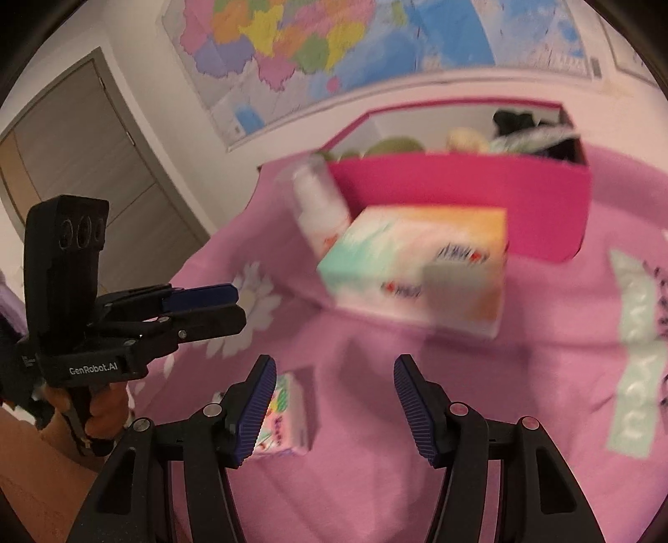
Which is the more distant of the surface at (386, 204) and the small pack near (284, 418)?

The farther one is the surface at (386, 204).

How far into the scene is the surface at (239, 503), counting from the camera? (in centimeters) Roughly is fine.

Close to 12 centimetres.

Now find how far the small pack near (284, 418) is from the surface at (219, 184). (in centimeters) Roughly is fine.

97 centimetres

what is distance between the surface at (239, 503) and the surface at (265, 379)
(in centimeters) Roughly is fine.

Around 12 centimetres, point to point.

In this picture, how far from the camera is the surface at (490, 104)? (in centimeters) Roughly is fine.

Roughly 20 centimetres from the viewpoint.

